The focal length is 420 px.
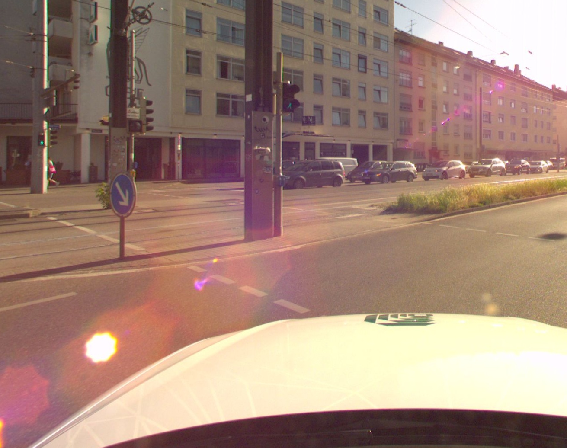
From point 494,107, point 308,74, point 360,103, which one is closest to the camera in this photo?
point 308,74

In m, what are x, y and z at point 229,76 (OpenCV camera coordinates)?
(-4.01, -11.28, 33.39)

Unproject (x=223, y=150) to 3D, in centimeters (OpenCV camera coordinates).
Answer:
(-427, -563, 3401)

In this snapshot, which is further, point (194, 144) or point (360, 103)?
point (360, 103)

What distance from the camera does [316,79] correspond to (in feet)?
124

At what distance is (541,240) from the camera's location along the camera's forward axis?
683 cm

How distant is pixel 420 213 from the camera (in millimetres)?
10164

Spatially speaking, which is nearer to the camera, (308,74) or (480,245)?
(480,245)

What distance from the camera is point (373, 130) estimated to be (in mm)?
42274

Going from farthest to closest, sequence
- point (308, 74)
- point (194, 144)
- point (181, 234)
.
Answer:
point (308, 74) > point (194, 144) > point (181, 234)

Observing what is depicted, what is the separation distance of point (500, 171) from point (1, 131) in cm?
3728

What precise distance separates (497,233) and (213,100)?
28.1 meters

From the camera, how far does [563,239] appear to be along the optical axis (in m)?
6.74

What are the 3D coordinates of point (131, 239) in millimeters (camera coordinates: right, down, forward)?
(-2582, 214, 8713)

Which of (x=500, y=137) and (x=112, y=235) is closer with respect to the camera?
(x=112, y=235)

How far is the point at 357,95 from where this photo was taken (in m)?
40.4

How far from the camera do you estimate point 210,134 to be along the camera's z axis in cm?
3317

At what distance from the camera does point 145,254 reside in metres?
7.02

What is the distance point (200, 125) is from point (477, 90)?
41.6 meters

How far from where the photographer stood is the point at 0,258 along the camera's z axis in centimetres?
745

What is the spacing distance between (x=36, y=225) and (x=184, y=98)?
72.9ft

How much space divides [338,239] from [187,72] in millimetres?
27195

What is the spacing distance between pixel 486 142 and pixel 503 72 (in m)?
12.3
